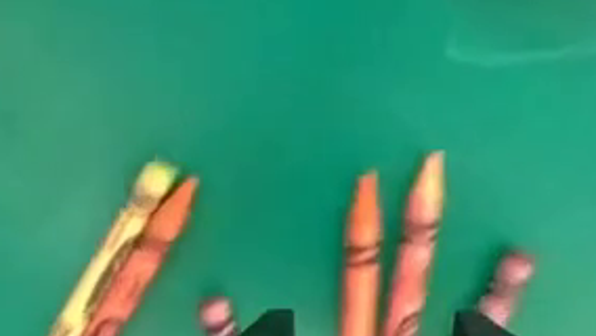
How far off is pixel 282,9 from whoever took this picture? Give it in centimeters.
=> Approximately 19.6 centimeters.
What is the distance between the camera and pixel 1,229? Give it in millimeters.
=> It's 200 millimeters away.
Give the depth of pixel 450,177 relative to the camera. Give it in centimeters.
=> The camera is 19.3 centimeters from pixel 450,177.
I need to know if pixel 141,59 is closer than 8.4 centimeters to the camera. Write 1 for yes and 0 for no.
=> 0
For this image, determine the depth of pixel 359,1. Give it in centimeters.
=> The depth is 19.5 centimeters.
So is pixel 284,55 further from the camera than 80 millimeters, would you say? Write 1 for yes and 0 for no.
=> 1
